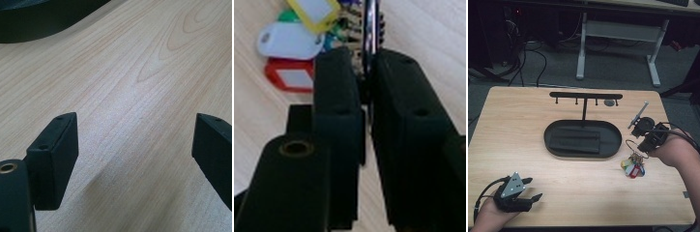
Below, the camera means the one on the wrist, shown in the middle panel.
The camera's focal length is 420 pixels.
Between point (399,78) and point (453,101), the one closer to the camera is point (399,78).
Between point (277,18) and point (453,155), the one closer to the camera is point (453,155).
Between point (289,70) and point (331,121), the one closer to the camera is point (331,121).
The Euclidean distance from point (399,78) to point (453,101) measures twenty centimetres.
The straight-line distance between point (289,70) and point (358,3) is six centimetres.
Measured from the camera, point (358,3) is twenty-five centimetres away.
